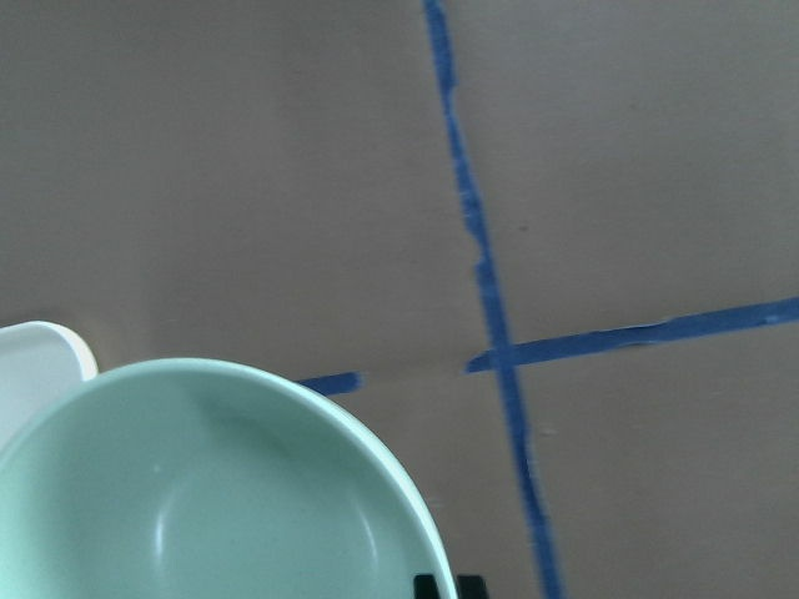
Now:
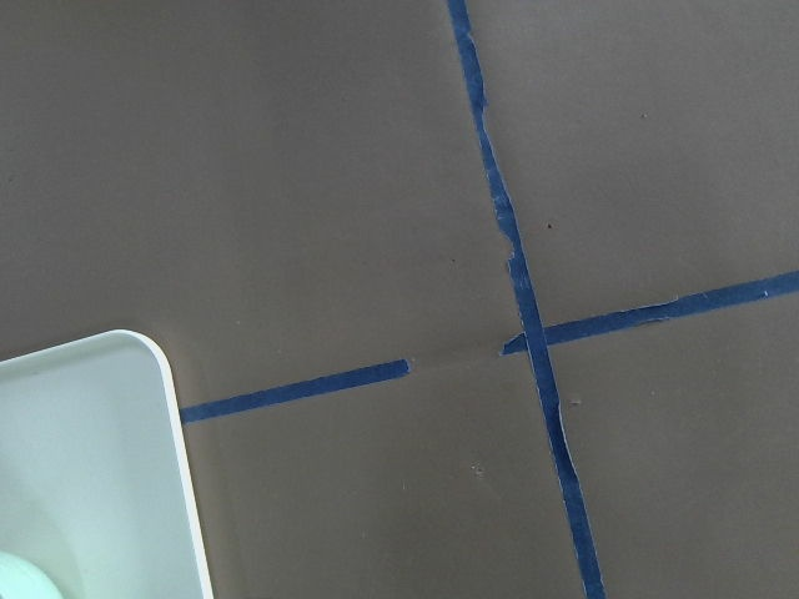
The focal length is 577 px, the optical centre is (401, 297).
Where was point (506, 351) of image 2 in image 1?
[469, 369]
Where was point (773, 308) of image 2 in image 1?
[778, 335]
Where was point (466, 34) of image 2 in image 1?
[435, 1]
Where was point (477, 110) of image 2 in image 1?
[445, 90]
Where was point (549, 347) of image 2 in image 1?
[519, 367]
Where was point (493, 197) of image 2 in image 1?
[460, 192]
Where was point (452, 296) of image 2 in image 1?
[410, 304]
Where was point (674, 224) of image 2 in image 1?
[668, 231]
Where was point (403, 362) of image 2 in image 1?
[353, 375]
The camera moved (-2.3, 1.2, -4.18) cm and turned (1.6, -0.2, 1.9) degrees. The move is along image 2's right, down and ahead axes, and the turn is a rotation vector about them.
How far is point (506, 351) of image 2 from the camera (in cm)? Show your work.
In image 1: (469, 369)
Lens distortion: small
With the camera's turn undone = (469, 369) rotated by (-1.6, 0.2, -1.9) degrees = (474, 383)
Disparity in x = 474 - 506 = -32 px
Pixels from centre = 474 - 401 = 73 px
Depth = (focal length * move right - pixels from centre * move ahead) / disparity = (577 * (-2.3) - 73 * (-4.18)) / (-32) = (-1327.1 - (-305.14)) / (-32) = -1021.96 / (-32) = 31.9 cm
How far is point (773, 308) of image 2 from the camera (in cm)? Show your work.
In image 1: (778, 335)
Lens distortion: small
With the camera's turn undone = (778, 335) rotated by (-1.6, 0.2, -1.9) degrees = (783, 339)
Disparity in y = 339 - 308 = 31 px
Pixels from centre = 339 - 297 = 42 px
Depth = (focal length * move down - pixels from centre * move ahead) / disparity = (577 * 1.2 - 42 * (-4.18)) / 31 = (692.4 - (-175.56)) / 31 = 867.96 / 31 = 28.0 cm
